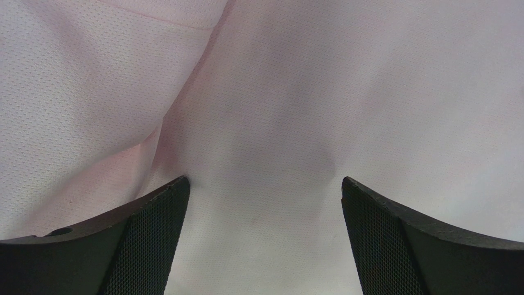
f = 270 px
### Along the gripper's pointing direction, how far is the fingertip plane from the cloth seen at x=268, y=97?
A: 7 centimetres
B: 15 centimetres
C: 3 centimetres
C

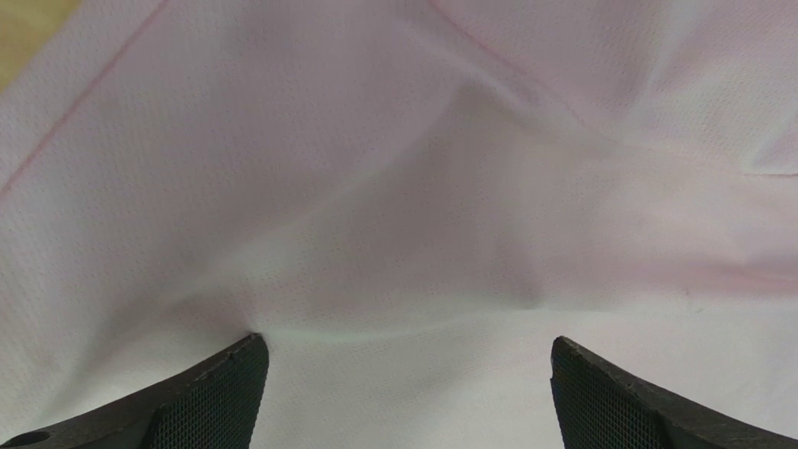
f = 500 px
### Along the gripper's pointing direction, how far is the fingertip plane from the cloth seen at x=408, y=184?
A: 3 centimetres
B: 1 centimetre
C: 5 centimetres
A

